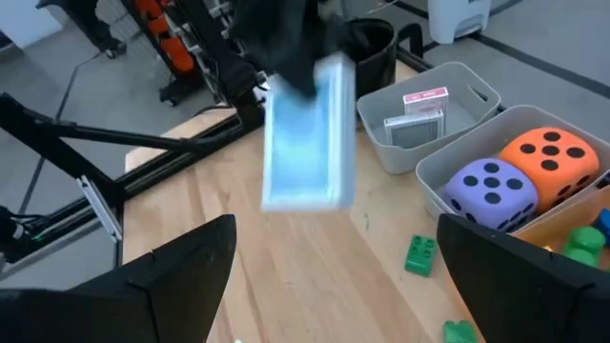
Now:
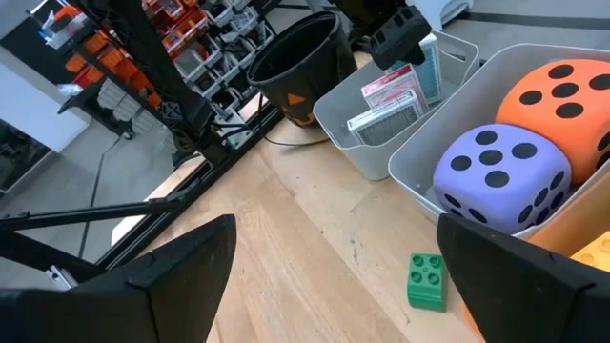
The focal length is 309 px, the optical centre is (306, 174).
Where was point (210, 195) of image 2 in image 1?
[235, 148]
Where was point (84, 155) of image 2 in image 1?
[54, 61]
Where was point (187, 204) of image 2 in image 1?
[211, 150]
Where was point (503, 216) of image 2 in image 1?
[489, 223]
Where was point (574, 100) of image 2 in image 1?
[554, 159]
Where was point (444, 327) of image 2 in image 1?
[426, 286]
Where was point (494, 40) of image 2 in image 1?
[493, 67]
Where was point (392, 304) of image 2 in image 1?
[391, 266]
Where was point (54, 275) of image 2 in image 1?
[84, 184]
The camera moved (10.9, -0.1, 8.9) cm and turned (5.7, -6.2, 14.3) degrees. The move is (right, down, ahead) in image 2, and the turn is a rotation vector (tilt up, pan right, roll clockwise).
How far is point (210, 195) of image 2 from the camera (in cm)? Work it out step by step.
Match in image 1: (235, 148)
Lens distortion: small
Without the rotation = (235, 148) rotated by (-5.7, 6.2, -14.3) degrees = (269, 193)
Disparity in x = 269 - 210 = 59 px
Pixels from centre = 269 - 306 = -37 px
Depth = (focal length · move right - pixels from centre · move ahead) / disparity = (309 · 10.9 - (-37) · 8.9) / 59 = (3368.1 - (-329.3)) / 59 = 3697.4 / 59 = 62.7 cm
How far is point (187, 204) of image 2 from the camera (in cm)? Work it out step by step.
Match in image 1: (211, 150)
Lens distortion: small
Without the rotation = (211, 150) rotated by (-5.7, 6.2, -14.3) degrees = (247, 200)
Disparity in x = 247 - 187 = 60 px
Pixels from centre = 247 - 306 = -59 px
Depth = (focal length · move right - pixels from centre · move ahead) / disparity = (309 · 10.9 - (-59) · 8.9) / 60 = (3368.1 - (-525.1)) / 60 = 3893.2 / 60 = 64.9 cm
